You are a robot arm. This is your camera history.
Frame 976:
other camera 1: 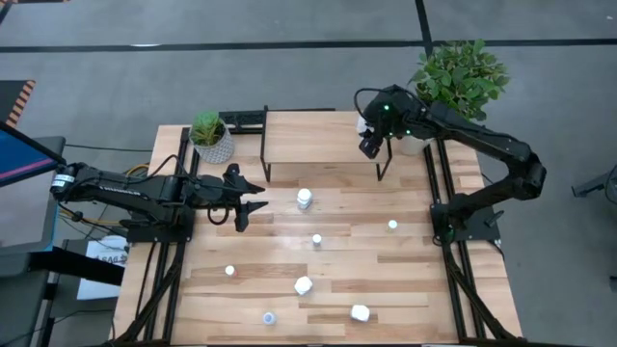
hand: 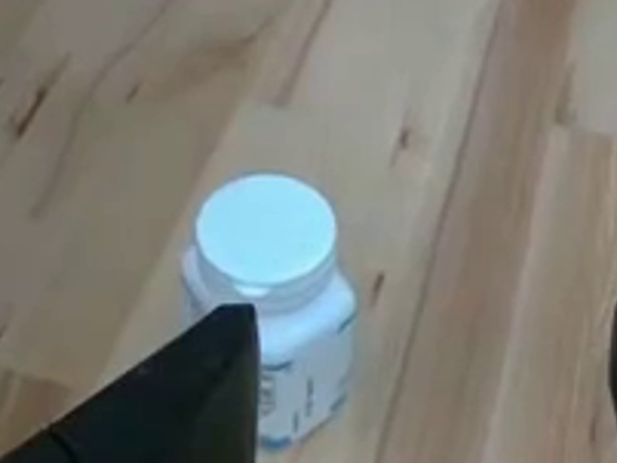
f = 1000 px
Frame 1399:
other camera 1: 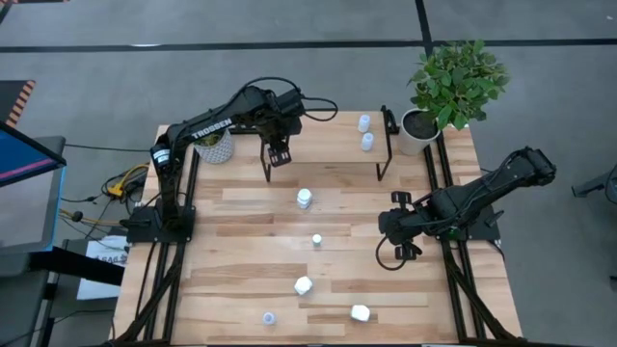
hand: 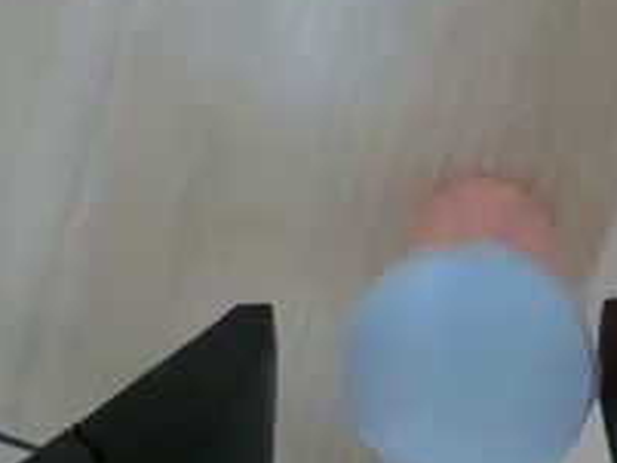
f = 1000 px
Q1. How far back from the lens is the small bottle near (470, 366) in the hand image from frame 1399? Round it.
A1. 10 centimetres.

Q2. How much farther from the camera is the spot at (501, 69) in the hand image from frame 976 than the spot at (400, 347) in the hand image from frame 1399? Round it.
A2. 34 centimetres.

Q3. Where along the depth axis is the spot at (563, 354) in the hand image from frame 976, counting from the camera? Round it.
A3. 35 centimetres.

